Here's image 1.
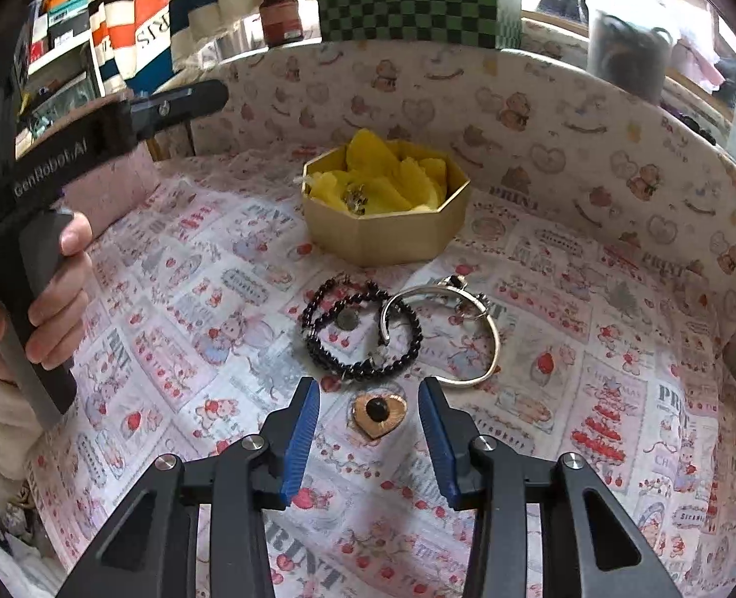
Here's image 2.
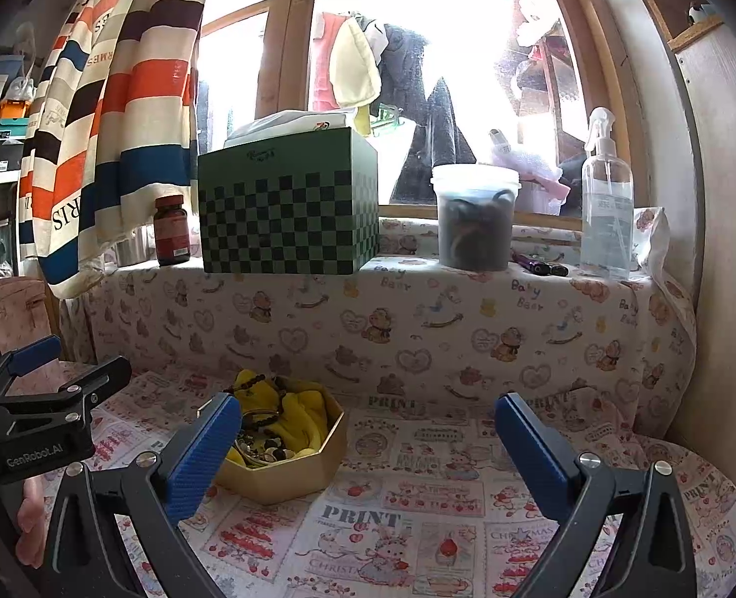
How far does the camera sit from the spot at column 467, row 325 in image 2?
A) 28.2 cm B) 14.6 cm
A) 28.2 cm
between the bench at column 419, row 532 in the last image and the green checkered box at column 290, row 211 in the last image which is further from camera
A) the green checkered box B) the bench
A) the green checkered box
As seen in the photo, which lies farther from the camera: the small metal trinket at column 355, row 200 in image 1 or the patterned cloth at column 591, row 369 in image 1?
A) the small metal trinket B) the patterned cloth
A) the small metal trinket
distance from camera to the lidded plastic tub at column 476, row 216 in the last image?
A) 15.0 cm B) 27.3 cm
B) 27.3 cm
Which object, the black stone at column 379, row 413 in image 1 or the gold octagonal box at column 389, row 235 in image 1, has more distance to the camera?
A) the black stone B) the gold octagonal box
B) the gold octagonal box
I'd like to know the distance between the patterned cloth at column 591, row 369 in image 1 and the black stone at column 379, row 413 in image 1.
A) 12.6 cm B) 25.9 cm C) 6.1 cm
A) 12.6 cm
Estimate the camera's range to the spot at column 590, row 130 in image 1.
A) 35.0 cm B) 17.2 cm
B) 17.2 cm
